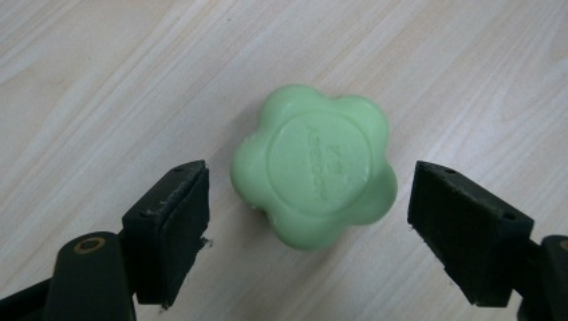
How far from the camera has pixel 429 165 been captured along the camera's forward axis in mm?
91

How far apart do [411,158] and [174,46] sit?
0.130 m

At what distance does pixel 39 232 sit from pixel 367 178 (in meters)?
0.150

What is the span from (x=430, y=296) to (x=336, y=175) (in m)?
0.085

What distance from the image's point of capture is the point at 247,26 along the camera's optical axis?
0.479 feet

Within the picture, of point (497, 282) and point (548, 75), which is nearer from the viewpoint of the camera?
point (497, 282)

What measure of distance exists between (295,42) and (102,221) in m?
0.128

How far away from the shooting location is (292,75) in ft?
0.475

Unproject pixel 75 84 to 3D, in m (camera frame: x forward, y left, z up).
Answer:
(0.141, 0.102, 0.037)

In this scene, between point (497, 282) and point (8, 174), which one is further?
point (8, 174)

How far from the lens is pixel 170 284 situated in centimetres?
6.9

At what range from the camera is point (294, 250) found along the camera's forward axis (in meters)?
0.138

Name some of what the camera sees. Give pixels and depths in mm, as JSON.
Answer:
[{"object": "green flower-shaped soap", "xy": [315, 175], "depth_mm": 105}]

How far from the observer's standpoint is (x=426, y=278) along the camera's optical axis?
0.139m

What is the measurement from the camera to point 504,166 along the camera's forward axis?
0.474ft

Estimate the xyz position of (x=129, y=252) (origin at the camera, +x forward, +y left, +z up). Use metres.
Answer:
(0.066, 0.035, -0.021)

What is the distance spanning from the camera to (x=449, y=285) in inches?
5.48

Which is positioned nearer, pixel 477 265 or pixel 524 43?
pixel 477 265
